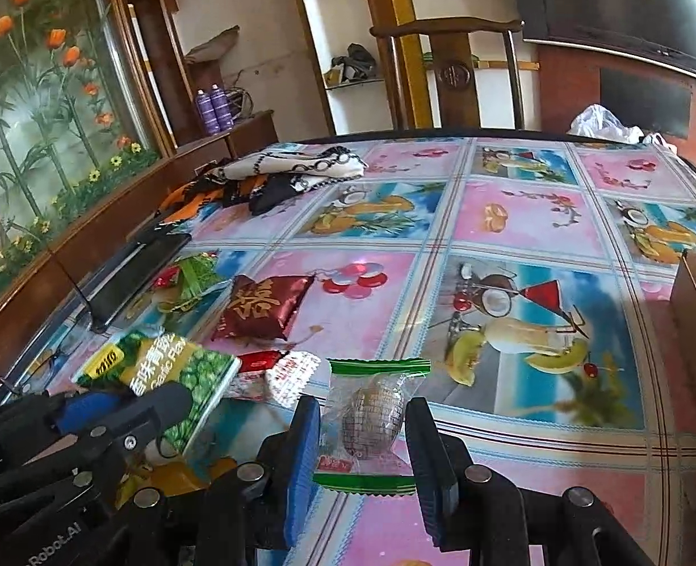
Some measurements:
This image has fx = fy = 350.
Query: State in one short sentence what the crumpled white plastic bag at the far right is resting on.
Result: The white plastic bag is on the table.
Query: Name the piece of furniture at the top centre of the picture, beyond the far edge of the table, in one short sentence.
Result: It is a wooden chair.
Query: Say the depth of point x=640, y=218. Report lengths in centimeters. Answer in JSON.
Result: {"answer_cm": 24.3}
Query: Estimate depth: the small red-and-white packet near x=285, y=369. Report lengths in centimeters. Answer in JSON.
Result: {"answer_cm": 17.6}
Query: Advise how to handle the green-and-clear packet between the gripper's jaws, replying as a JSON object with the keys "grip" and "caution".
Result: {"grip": "close the jaws gently on both sides of the packet", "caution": "avoid squeezing hard, as the contents could be crushed or the wrapper could burst"}
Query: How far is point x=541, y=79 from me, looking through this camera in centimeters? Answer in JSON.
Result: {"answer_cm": 110.6}
